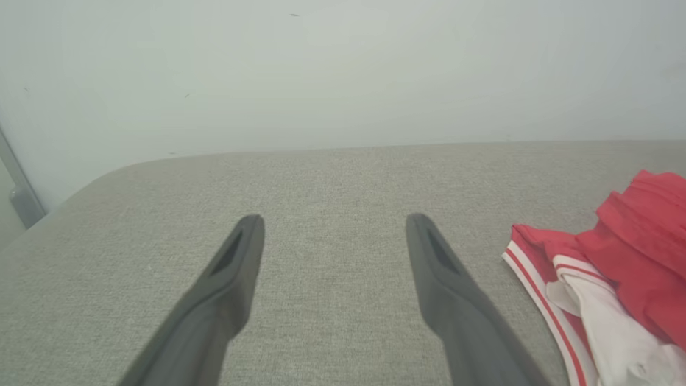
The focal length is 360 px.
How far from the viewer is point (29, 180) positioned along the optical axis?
0.773 m

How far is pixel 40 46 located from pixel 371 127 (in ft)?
1.981

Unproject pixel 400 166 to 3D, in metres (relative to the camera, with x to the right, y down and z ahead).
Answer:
(0.069, -0.033, 0.430)

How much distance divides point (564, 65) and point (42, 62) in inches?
36.00

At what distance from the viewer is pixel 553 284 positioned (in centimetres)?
23.3

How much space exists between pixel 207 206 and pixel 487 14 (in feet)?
1.663

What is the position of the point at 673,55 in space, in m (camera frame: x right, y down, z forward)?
(0.554, -0.231, 0.571)

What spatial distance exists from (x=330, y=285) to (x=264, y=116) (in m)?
0.470

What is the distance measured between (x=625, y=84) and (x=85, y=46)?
0.936 metres

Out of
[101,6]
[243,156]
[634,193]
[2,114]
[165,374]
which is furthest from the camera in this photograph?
[2,114]

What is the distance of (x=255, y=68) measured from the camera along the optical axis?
621mm

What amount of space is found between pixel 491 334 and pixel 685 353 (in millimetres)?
192

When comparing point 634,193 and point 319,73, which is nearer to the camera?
point 634,193

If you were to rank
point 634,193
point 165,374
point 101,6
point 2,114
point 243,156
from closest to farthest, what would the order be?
point 165,374 → point 634,193 → point 243,156 → point 101,6 → point 2,114

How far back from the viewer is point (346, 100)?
0.638 meters

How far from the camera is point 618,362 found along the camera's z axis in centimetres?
17.6

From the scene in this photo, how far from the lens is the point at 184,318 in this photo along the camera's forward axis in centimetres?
7.1

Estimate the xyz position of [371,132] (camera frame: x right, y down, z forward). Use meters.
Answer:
(0.053, -0.113, 0.664)

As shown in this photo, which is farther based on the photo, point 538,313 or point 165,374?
point 538,313

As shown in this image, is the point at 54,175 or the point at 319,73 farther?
the point at 54,175

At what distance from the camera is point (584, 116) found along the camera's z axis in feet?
2.066

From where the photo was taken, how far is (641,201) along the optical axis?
8.11 inches

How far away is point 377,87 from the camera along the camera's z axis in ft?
2.049
